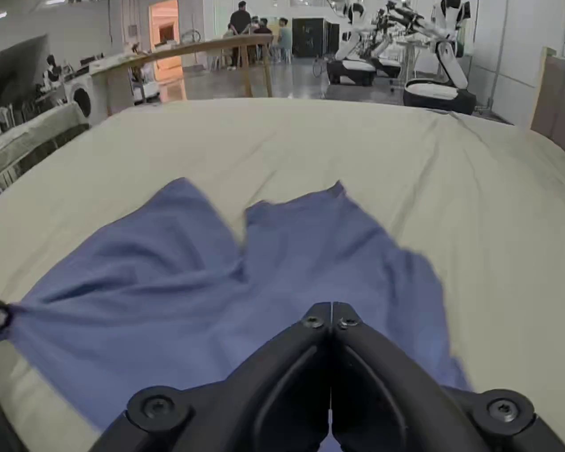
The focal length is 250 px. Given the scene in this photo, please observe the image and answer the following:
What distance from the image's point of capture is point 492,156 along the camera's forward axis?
1.489 feet

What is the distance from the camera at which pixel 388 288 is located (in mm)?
241

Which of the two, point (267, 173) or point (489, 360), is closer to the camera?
point (489, 360)

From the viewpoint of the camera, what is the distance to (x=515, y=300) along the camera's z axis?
0.196 meters

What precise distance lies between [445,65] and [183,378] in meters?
2.627

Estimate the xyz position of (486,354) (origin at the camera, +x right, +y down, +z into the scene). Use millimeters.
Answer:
(185, 133, 167)

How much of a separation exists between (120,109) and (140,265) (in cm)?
285.5

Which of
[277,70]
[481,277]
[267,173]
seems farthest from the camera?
[277,70]

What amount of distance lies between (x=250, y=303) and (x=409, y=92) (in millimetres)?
2396

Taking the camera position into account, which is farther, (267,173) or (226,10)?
(226,10)

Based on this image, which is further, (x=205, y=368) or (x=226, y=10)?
(x=226, y=10)

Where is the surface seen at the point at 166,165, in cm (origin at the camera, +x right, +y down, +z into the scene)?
(-26.1, -12.4, 51.9)

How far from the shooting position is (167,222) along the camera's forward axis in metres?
0.355

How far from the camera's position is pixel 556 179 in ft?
1.151

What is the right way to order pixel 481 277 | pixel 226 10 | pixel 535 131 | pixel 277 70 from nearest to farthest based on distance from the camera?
pixel 481 277
pixel 535 131
pixel 277 70
pixel 226 10

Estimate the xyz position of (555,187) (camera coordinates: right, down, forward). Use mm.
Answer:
(613, -70, 330)

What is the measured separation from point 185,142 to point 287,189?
0.383m

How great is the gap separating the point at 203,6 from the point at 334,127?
7079 millimetres

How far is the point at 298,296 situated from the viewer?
246 mm

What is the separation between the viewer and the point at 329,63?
3.028 m

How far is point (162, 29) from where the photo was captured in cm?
542.8

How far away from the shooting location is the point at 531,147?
485 mm

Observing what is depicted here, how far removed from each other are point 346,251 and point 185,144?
0.522 metres
